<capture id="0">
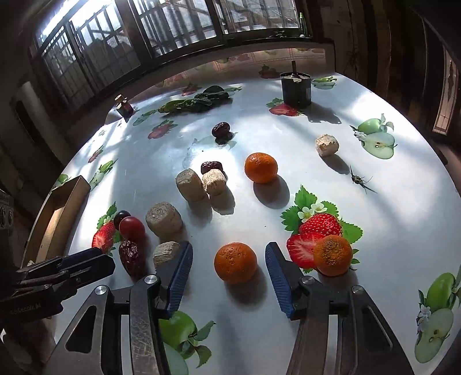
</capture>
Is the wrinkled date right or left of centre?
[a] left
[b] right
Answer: [a]
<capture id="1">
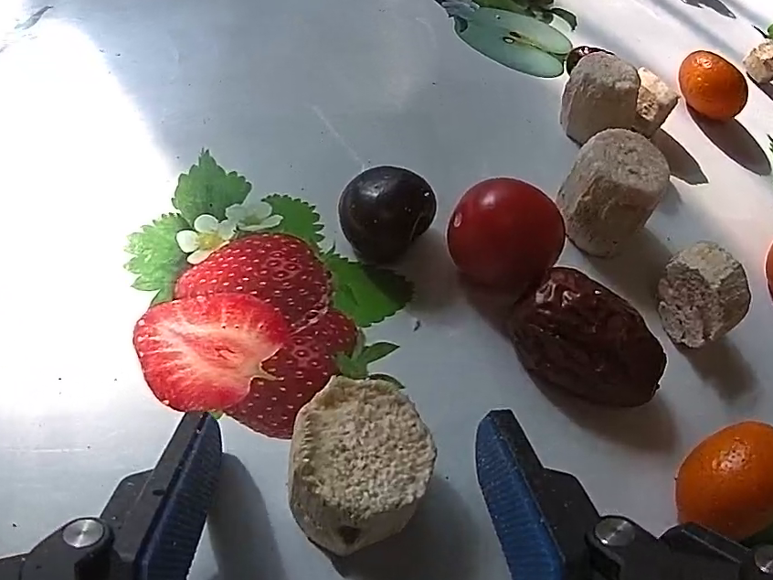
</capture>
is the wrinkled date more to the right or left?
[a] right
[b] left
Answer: [a]
